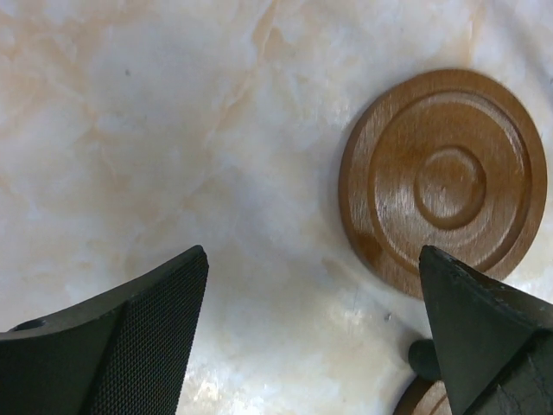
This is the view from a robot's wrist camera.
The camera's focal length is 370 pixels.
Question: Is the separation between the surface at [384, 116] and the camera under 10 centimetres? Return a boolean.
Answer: false

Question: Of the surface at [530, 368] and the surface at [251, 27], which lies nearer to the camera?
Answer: the surface at [530, 368]

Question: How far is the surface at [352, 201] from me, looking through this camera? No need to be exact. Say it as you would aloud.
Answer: sixteen centimetres

